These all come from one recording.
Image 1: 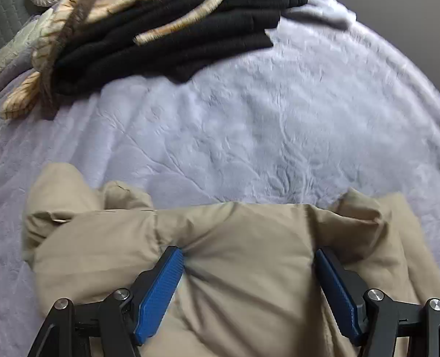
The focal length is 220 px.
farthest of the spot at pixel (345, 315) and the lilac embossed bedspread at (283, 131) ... The lilac embossed bedspread at (283, 131).
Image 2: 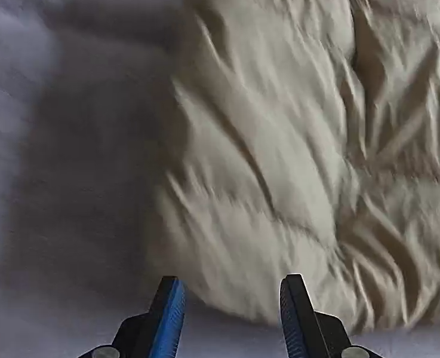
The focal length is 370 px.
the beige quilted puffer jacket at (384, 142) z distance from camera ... 193 millimeters.
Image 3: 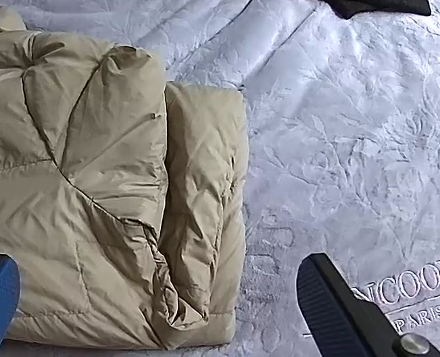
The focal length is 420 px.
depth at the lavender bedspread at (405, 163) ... 421 millimeters.
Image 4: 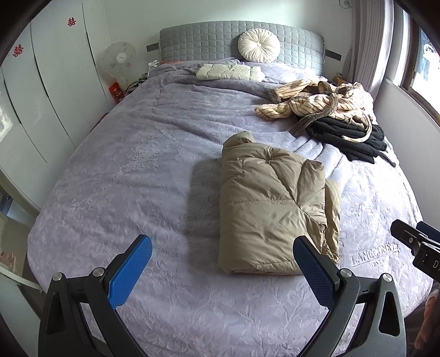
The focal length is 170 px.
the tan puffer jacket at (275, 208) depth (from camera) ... 324 millimeters.
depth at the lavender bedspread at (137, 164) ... 580 millimeters.
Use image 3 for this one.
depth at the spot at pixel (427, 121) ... 446 millimeters.
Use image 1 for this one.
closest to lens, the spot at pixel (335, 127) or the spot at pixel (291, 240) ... The spot at pixel (291, 240).
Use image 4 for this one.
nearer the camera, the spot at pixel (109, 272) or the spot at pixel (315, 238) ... The spot at pixel (109, 272).
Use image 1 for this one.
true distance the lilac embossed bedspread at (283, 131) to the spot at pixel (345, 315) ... 206 millimeters.
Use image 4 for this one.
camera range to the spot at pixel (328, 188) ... 352 millimeters.
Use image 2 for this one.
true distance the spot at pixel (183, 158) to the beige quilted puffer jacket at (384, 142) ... 114 millimeters.
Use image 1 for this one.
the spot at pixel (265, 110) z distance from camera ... 254 millimeters.
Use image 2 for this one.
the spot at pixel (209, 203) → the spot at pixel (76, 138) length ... 108 millimeters.
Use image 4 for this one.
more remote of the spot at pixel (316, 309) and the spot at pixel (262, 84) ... The spot at pixel (262, 84).
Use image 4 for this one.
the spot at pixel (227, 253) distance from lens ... 323 millimeters.
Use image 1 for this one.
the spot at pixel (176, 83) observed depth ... 296 millimeters.
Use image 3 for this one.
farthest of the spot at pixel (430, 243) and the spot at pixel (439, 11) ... The spot at pixel (439, 11).
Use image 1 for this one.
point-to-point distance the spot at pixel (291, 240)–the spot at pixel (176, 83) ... 268 millimeters.
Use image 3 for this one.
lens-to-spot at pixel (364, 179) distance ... 413 millimeters.
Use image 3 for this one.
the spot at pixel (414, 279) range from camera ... 365 millimeters.
